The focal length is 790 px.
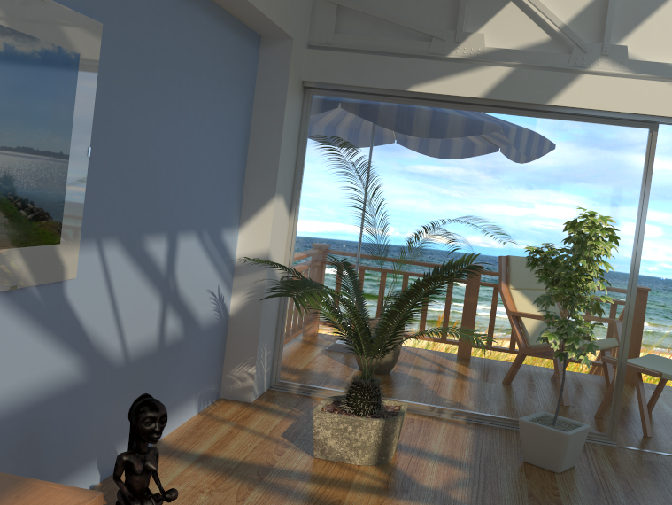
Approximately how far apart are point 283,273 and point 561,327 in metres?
1.83

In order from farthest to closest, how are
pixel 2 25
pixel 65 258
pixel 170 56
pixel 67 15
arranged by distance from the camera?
pixel 170 56
pixel 65 258
pixel 67 15
pixel 2 25

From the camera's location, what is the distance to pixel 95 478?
335 cm

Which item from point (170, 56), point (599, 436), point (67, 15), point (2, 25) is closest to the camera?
point (2, 25)

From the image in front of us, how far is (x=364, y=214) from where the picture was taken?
5.03 metres

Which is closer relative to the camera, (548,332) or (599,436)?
(548,332)

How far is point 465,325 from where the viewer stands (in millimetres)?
4947

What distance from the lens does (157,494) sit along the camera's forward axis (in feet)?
9.66

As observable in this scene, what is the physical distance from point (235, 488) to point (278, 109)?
7.29ft

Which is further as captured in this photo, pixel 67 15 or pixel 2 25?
pixel 67 15

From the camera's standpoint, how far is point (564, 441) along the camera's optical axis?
4090 millimetres

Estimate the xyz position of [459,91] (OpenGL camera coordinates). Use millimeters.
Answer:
(758, 983, -4746)

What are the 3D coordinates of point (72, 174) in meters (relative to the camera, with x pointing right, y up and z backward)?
(-0.93, 0.28, -2.80)

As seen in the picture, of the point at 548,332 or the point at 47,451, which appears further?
the point at 548,332

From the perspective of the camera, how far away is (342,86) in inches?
194

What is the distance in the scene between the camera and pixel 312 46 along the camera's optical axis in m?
4.98

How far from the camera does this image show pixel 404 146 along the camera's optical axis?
16.3 ft

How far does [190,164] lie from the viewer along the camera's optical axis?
388 centimetres

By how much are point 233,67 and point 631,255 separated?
2.61 meters

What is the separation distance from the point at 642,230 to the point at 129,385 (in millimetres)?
3073

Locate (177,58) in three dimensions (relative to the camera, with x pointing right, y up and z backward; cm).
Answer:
(-72, 88, -355)

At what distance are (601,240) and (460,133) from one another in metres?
1.32

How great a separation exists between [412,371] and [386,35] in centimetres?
214
